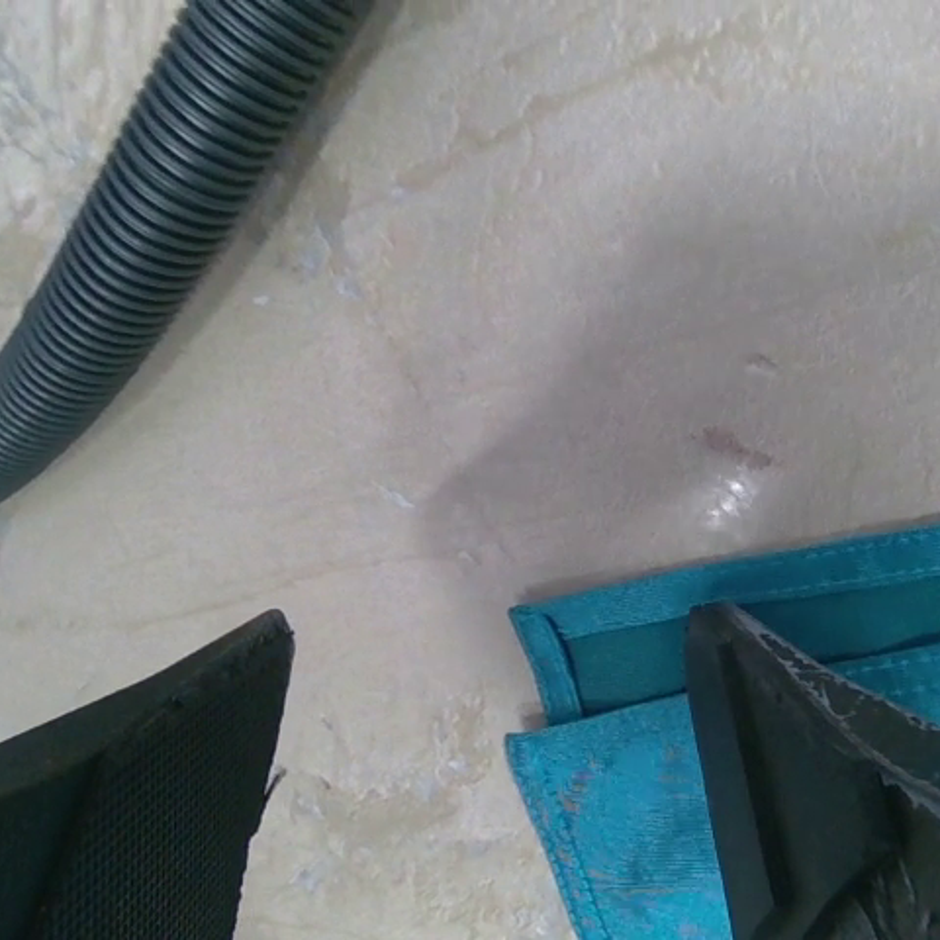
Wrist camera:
- left or right of the gripper, the black corrugated hose?
- Left.
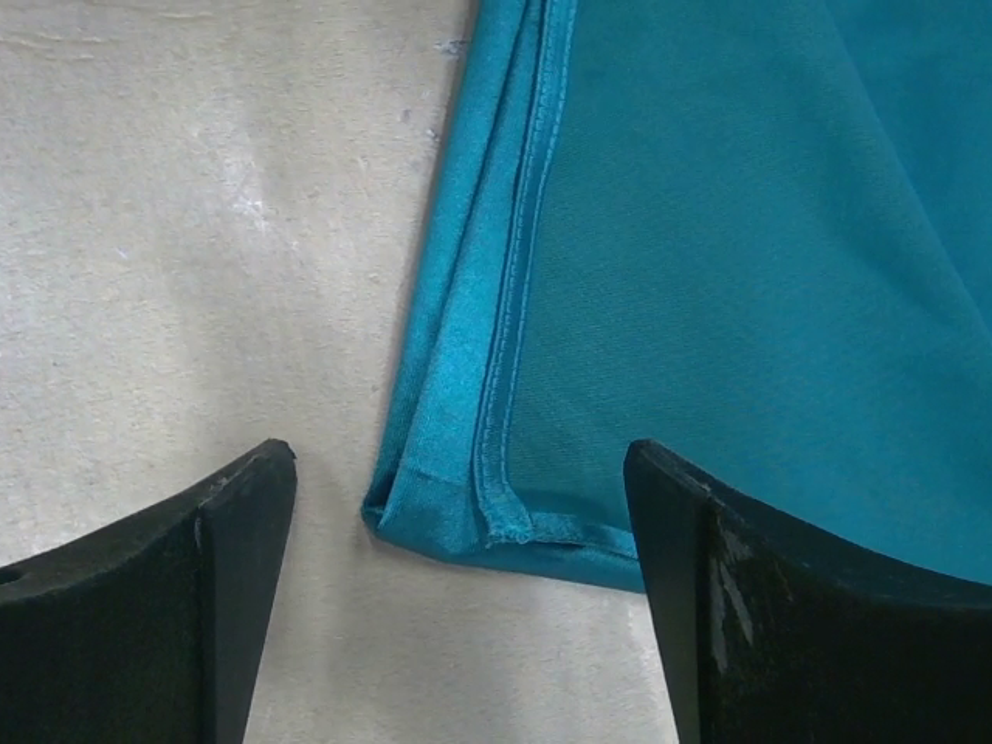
- left or right of the gripper, the cloth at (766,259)?
- Right.
